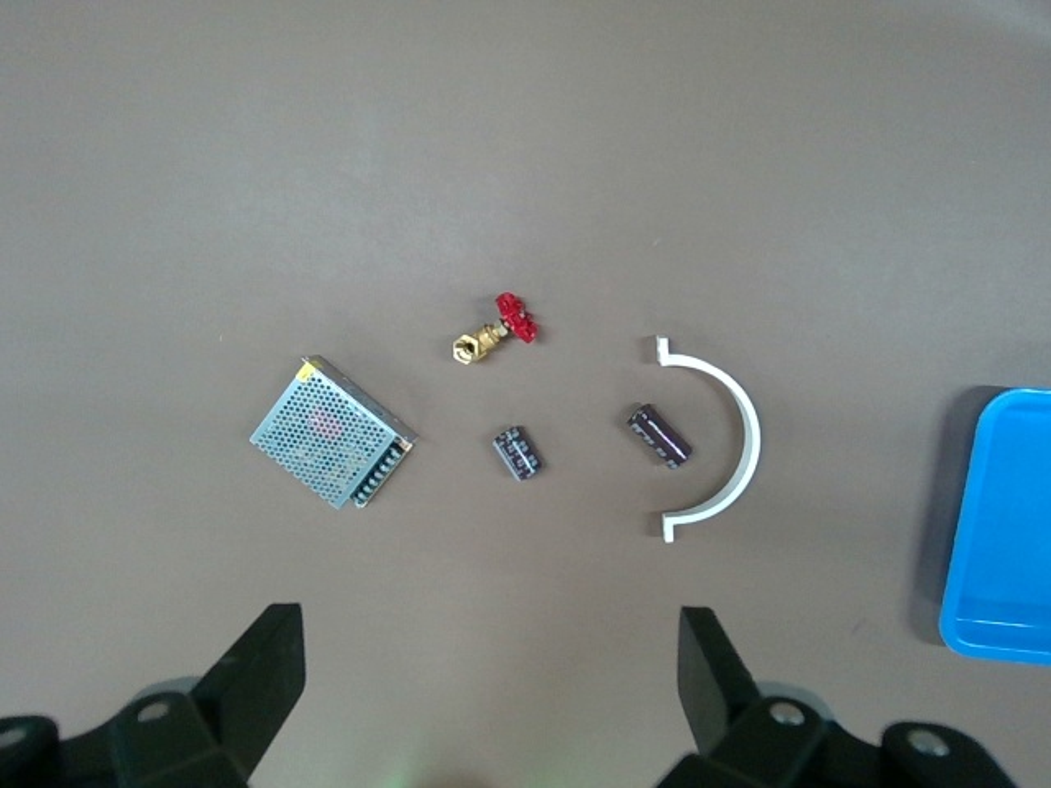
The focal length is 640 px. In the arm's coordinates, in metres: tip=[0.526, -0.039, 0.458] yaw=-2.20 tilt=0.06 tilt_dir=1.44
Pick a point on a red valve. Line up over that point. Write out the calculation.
Red valve: pixel (516, 319)
Going straight down, the gripper lands at: (546, 408)
Offset right in the picture ≈ -0.024 m
Offset up in the picture ≈ 0.087 m
Picture right, in the arm's axes = (cos(yaw), sin(yaw)) = (cos(-2.20), sin(-2.20)) = (-0.589, -0.808)
Picture up, in the arm's axes = (-sin(yaw), cos(yaw)) = (0.808, -0.589)
Move = offset right · picture right + offset up · picture up = -0.024 · (-0.589, -0.808) + 0.087 · (0.808, -0.589) = (0.084, -0.032) m
Goal = tip + move = (0.526, -0.039) + (0.084, -0.032) = (0.610, -0.071) m
Length of the move = √(0.084² + (-0.032)²) = 0.090 m
Lined up before the move (within 0.02 m)? 0.090 ≥ 0.02, so no
